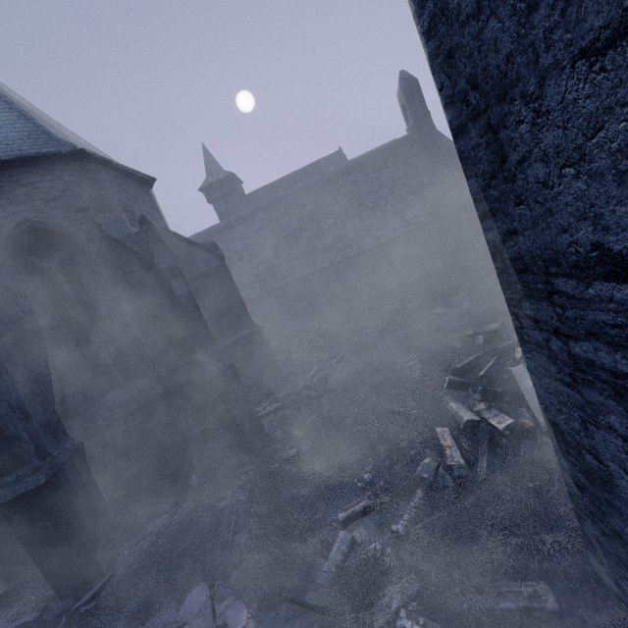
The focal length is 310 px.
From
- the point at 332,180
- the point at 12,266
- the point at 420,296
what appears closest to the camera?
the point at 12,266

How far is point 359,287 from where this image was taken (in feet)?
63.2

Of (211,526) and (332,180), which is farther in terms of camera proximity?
(332,180)

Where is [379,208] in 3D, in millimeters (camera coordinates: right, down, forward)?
(4179, -6755, 20109)

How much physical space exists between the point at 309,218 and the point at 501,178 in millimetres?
20787

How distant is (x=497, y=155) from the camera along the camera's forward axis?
1830 millimetres

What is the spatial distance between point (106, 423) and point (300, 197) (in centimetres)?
2076

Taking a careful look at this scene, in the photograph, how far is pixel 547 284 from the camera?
1.87 meters

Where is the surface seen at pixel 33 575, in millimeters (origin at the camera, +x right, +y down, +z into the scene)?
(-5276, 4925, 5914)

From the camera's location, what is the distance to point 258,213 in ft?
80.0

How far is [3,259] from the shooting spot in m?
5.64

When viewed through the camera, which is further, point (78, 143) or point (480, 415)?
point (78, 143)

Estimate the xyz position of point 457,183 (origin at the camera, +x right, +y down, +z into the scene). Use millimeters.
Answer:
(8756, -7979, 19125)

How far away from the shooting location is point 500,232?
2117mm

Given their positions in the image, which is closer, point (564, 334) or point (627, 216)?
point (627, 216)

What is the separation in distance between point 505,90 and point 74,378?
25.0 feet

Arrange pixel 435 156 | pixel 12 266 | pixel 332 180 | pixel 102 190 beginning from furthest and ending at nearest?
pixel 332 180 > pixel 435 156 > pixel 102 190 > pixel 12 266

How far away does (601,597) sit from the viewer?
8.82 feet

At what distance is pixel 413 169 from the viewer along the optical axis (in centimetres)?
2103

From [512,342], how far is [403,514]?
175 inches

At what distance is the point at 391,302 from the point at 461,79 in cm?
1235

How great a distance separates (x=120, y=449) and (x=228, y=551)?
300cm

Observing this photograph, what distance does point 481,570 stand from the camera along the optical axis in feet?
10.4
